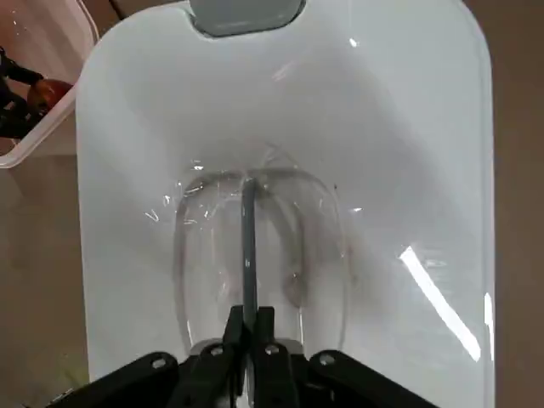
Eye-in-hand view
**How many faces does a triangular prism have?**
Five

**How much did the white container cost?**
Can't tell from the photo

**Estimate the extra distance from the camera to the point at (319,350) compared with the point at (131,371). Measure in inches.**
3.3

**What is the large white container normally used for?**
Holding or storing things

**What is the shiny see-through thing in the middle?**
It looks like a piece of clear plastic packaging.

**which of the point at (65,221) and the spot @ (409,171) does the camera see from farther away**
point at (65,221)

